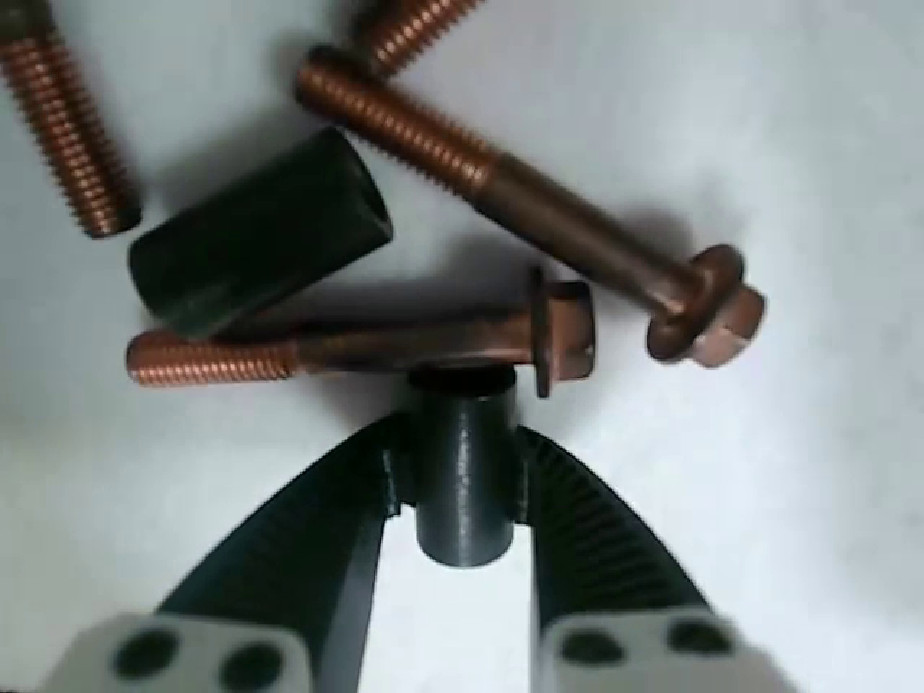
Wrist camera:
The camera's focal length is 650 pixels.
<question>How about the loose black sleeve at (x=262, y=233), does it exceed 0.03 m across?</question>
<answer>no</answer>
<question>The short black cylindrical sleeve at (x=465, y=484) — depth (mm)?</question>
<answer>~104 mm</answer>
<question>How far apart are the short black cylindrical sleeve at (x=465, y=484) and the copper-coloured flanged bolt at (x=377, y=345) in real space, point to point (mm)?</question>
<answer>~26 mm</answer>
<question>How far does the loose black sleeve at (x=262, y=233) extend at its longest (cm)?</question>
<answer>~3.6 cm</answer>
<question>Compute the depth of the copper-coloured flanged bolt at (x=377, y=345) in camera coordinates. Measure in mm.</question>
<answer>~103 mm</answer>
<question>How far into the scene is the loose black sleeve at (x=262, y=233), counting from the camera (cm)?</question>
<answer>~8.7 cm</answer>
